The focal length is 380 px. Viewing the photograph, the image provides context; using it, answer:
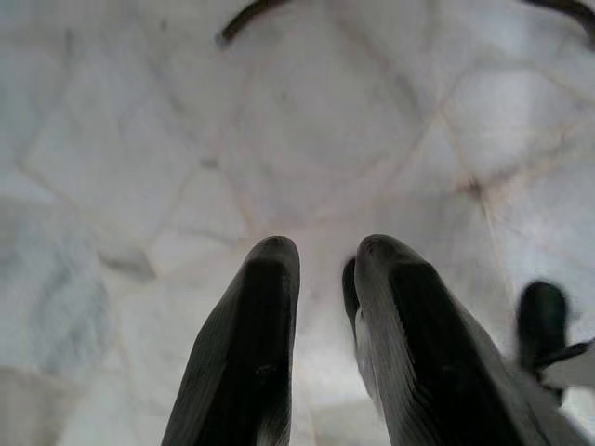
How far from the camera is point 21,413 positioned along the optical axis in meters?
0.749

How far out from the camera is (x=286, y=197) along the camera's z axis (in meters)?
0.664

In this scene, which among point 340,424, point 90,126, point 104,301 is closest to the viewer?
point 340,424

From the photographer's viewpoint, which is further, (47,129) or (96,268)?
(47,129)

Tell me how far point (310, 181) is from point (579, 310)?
48.4 centimetres

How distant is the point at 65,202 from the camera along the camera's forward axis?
0.799 metres

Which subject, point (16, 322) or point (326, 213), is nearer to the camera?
point (326, 213)

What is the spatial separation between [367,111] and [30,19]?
788 millimetres

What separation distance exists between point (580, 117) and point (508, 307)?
0.334 m

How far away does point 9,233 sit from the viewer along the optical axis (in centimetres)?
80.9

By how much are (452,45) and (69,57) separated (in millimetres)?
800

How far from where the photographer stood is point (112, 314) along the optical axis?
0.704 m

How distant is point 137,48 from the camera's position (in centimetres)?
81.3

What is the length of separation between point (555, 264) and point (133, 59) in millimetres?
904

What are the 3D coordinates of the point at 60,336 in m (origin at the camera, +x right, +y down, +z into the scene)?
(-0.465, 0.223, 0.727)

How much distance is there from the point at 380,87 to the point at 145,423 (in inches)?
29.15

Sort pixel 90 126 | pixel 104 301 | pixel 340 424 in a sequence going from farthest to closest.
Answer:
1. pixel 90 126
2. pixel 104 301
3. pixel 340 424

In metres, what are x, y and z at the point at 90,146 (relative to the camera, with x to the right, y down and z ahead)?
(-0.453, -0.163, 0.810)

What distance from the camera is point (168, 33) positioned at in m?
0.800

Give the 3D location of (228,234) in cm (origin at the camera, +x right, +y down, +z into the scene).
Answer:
(-12.9, 2.3, 67.5)

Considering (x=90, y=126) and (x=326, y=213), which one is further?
(x=90, y=126)

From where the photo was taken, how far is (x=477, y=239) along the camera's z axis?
0.624m

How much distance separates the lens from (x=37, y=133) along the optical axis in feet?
2.744
